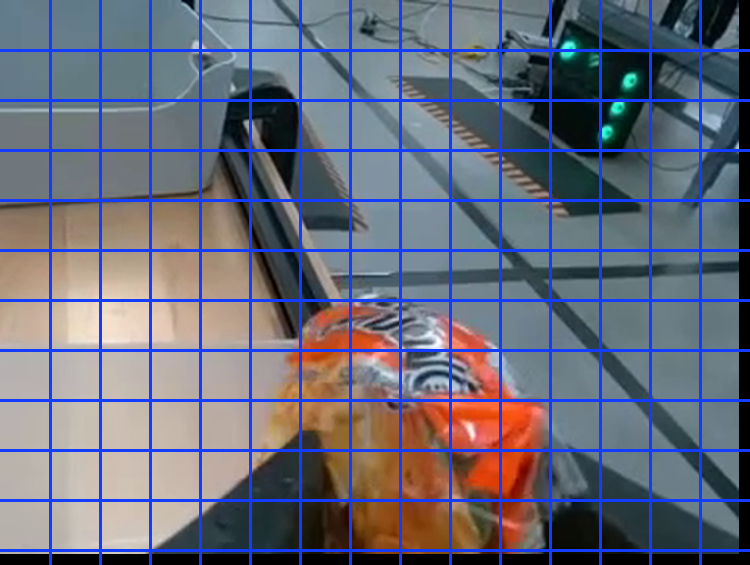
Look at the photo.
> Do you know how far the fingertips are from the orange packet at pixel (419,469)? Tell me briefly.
My estimate: 2.7 centimetres.
